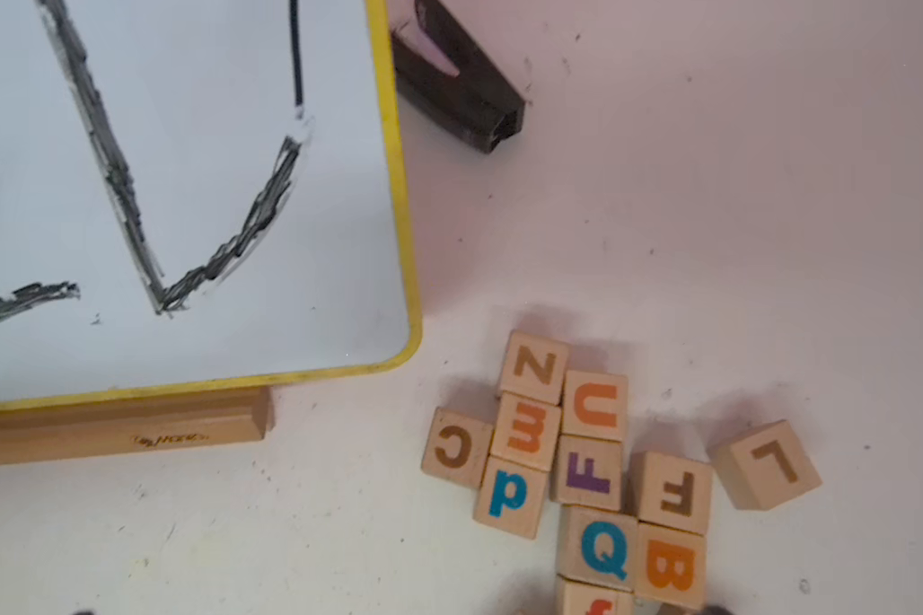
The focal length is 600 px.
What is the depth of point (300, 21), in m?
0.189
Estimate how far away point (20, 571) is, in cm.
32.5
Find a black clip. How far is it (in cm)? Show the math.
Location: (456, 88)
Edges: (415, 105), (482, 48)
Span in pixels = sqrt((482 - 415)^2 + (105 - 48)^2) = 88 px
Physical span ≈ 5.1 cm
Distance from the camera = focal length * physical span / span in pixels = 600 * 5.1 / 88 = 34.8 cm
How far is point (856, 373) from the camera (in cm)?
31.9
